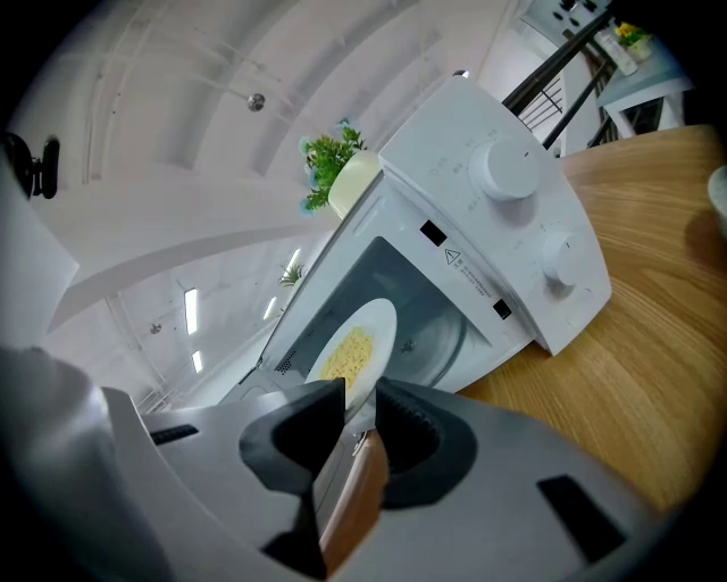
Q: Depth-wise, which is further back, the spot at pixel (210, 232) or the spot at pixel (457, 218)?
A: spot at pixel (210, 232)
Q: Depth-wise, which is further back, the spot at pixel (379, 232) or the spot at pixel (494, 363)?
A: spot at pixel (494, 363)
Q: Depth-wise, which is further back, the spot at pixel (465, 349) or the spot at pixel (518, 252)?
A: spot at pixel (465, 349)
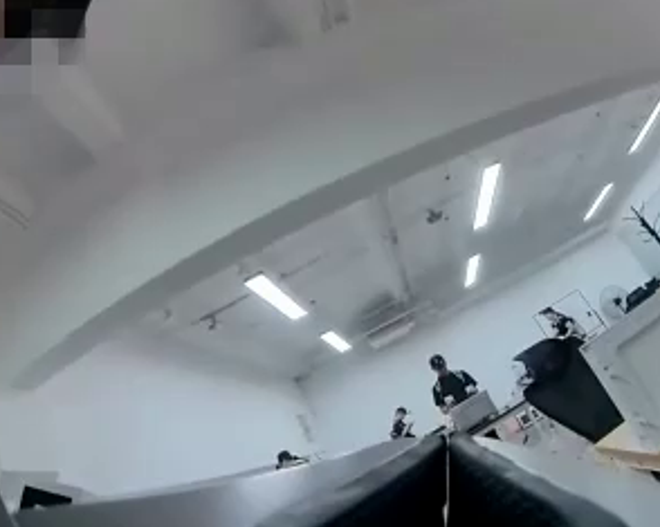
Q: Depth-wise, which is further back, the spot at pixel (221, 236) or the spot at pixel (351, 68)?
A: spot at pixel (351, 68)
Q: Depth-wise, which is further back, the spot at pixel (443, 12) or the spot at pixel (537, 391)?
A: spot at pixel (443, 12)
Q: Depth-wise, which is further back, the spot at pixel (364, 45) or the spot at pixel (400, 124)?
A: spot at pixel (364, 45)
